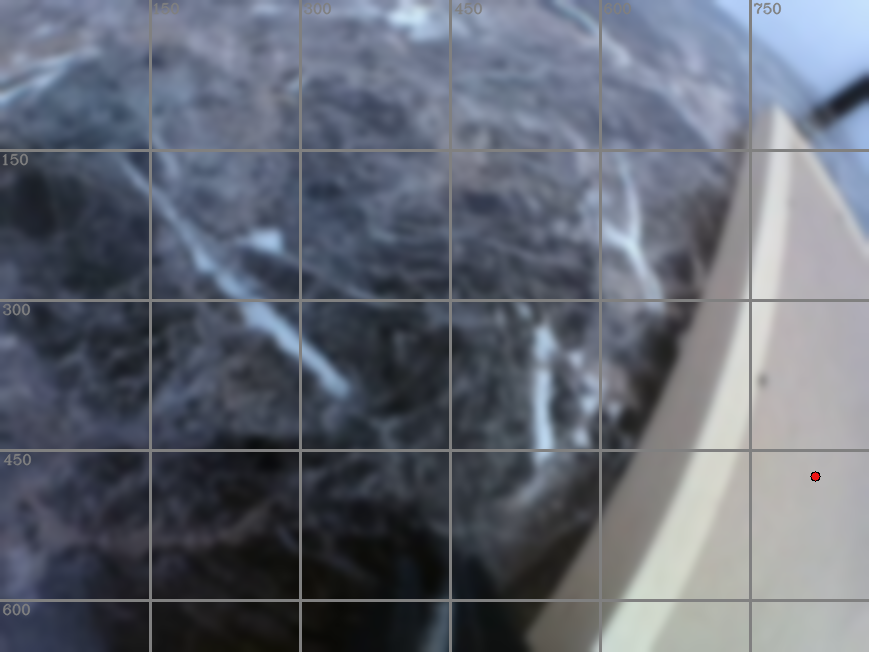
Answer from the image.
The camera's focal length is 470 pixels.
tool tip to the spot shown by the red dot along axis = 0.039 meters
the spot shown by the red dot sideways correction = 0.159 meters right
